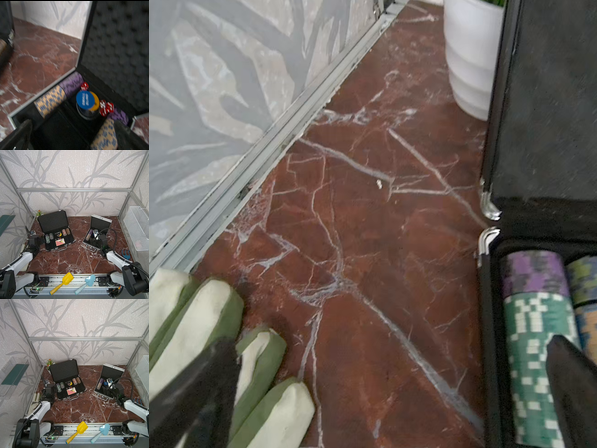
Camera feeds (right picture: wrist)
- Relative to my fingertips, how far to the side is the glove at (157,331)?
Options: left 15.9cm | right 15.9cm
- left 15.9cm
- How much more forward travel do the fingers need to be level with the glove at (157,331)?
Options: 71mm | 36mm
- 71mm
